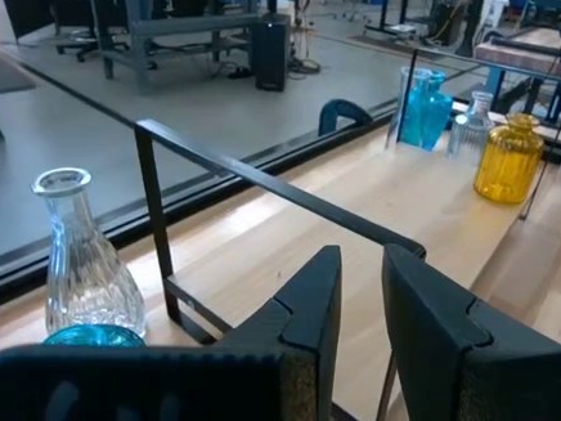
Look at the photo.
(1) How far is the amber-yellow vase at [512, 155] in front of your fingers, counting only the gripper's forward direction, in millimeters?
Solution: roughly 338 millimeters
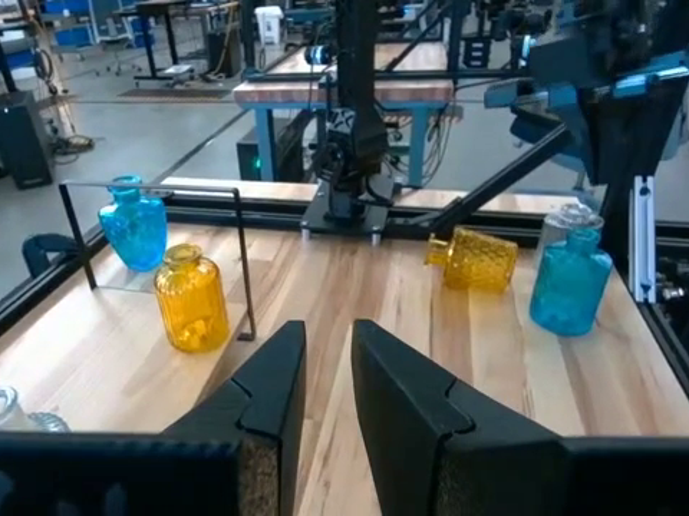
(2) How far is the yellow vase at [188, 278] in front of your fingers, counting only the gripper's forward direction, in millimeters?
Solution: roughly 292 millimeters
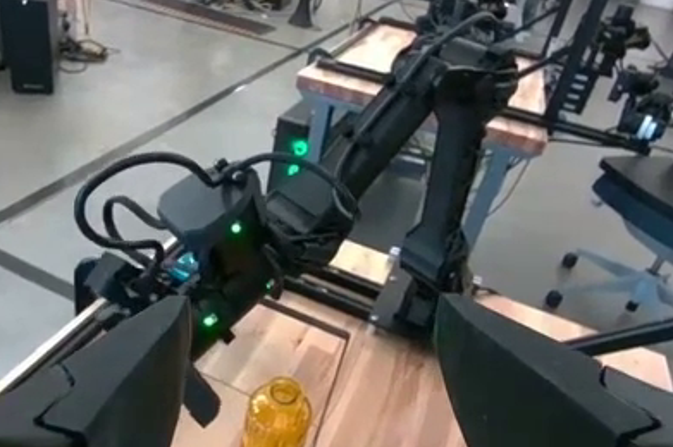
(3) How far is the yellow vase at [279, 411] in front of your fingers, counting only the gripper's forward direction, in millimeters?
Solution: roughly 319 millimeters
